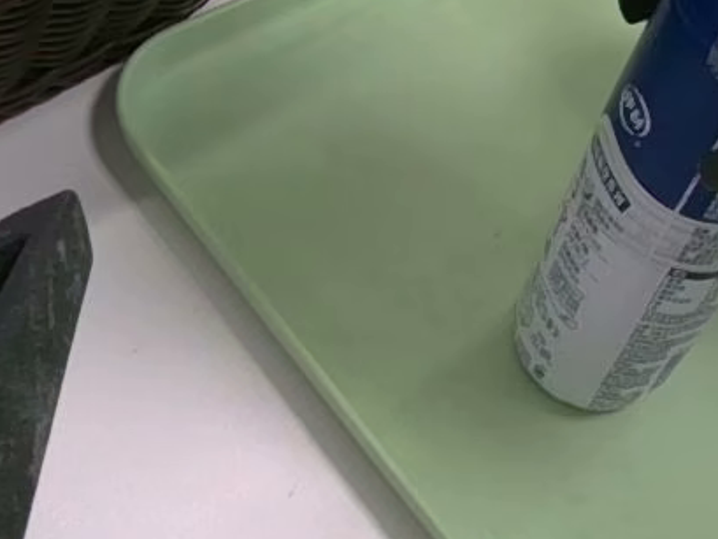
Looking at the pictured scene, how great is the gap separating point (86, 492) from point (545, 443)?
12.7cm

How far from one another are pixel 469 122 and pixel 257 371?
0.385 ft

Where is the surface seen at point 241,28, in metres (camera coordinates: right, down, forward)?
(-0.039, -0.082, 0.388)

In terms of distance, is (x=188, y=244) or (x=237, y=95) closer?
(x=188, y=244)

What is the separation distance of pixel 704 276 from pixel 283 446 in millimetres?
124

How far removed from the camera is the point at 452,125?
0.38m

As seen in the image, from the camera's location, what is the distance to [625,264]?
27.0 cm

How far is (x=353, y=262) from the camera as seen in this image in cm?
34.8

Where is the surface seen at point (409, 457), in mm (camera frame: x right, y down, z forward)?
(15, 52, 317)

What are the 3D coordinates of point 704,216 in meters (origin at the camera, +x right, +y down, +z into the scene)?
(0.077, -0.012, 0.247)

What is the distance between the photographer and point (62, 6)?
314mm

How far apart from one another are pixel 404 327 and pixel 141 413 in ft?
0.26

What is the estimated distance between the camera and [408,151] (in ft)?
1.22

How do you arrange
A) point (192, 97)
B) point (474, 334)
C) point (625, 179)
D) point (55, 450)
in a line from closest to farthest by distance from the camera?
point (625, 179), point (55, 450), point (474, 334), point (192, 97)

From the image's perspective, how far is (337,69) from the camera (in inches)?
15.28

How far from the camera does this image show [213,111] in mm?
371

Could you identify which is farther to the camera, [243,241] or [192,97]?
[192,97]

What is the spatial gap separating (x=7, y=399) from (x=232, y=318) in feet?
0.77

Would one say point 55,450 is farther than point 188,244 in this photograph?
No

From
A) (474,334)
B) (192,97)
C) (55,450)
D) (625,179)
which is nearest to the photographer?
(625,179)

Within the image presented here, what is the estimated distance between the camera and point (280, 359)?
0.33m

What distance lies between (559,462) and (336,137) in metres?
0.13

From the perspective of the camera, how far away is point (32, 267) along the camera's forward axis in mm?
109
